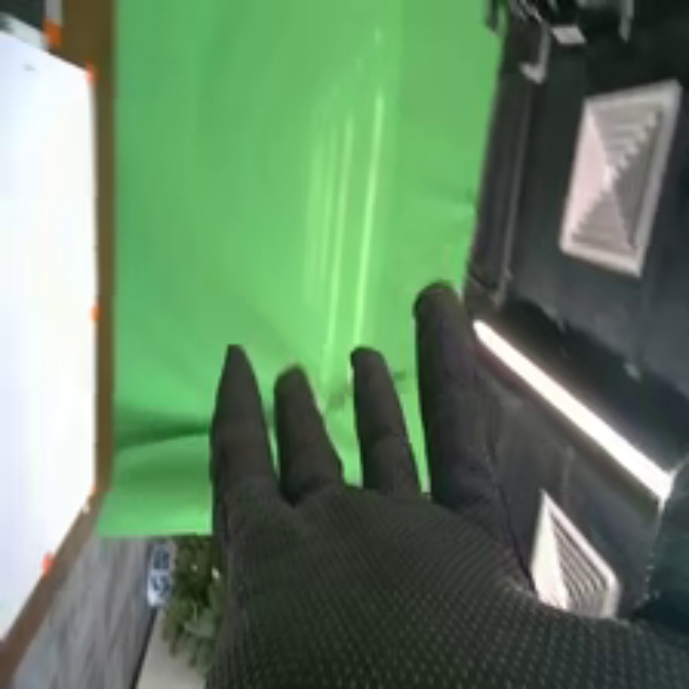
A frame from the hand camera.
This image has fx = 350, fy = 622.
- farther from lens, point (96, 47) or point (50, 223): point (96, 47)
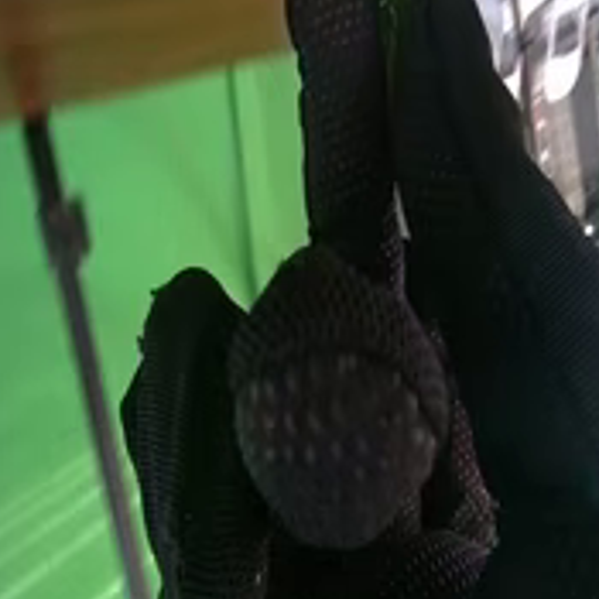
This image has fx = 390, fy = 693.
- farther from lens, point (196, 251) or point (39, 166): point (196, 251)
